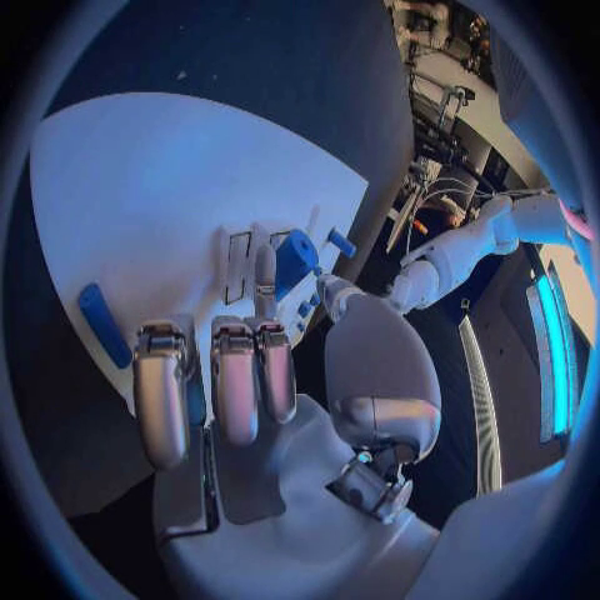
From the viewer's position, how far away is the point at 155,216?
72 mm

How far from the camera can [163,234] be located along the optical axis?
3.19 inches

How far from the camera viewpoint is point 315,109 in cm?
11.3

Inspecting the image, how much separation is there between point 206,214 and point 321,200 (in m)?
0.144

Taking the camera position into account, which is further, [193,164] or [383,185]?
[383,185]

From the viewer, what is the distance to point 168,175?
67 mm

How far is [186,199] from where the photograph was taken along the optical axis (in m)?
0.083

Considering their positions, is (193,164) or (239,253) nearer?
(193,164)

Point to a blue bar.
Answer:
[103, 324]

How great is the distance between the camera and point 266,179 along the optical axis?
0.122 metres

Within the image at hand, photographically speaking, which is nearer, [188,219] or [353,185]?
[188,219]

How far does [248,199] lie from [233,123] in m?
0.048

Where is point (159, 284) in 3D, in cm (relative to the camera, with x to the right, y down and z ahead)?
(-9.4, -0.8, 9.3)

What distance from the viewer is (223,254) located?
0.124 m

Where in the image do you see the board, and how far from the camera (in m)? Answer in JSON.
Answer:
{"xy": [164, 188], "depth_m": 0.069}

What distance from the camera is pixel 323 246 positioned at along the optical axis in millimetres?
259

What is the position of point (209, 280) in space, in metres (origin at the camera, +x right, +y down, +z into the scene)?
(-0.072, -0.012, 0.129)

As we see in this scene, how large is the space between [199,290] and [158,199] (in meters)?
0.069

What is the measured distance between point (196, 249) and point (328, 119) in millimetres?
155
